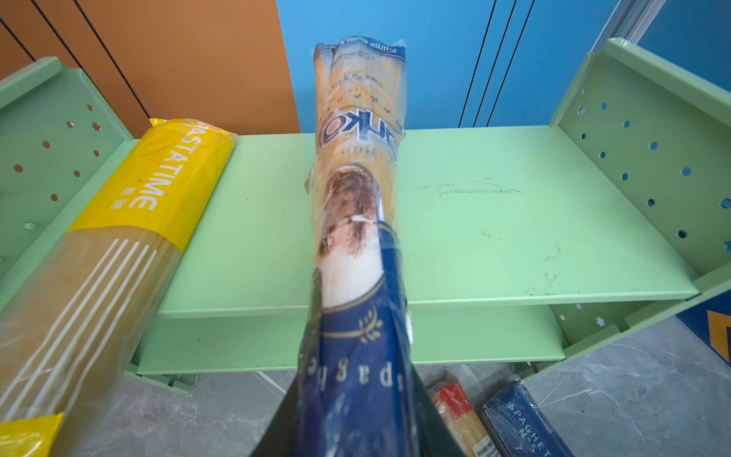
### The point at 495,331 vs the point at 547,409, which is nearer the lens?
The point at 495,331 is in front.

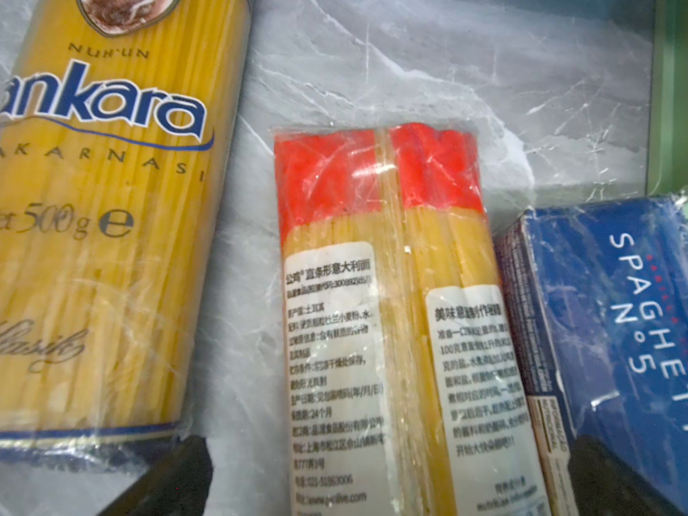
### The point at 535,387 vs the point at 375,84, which is nearer the lens?
The point at 535,387 is in front.

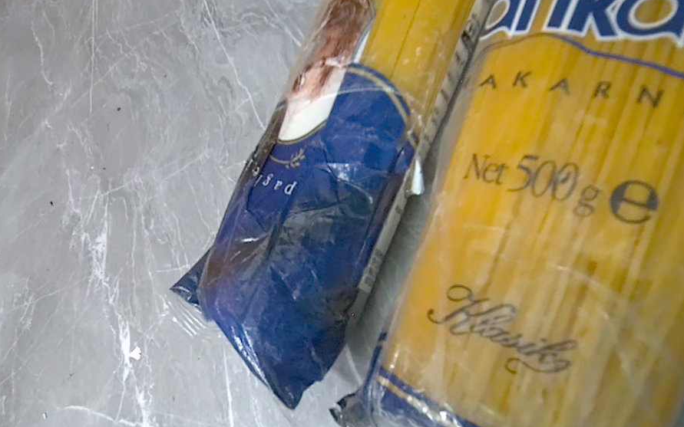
### The point at 146,391 vs the point at 279,263, which is nearer the lens?
The point at 279,263 is in front.

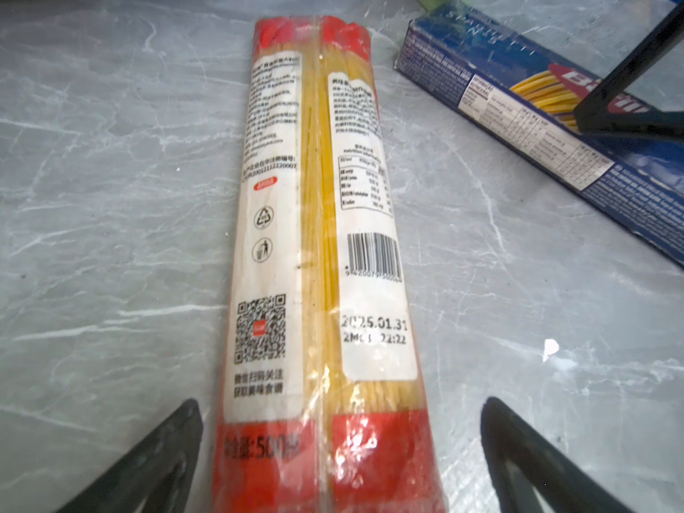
### The point at 420,290 vs the point at 564,181, which is nearer the lens?
The point at 420,290 is in front.

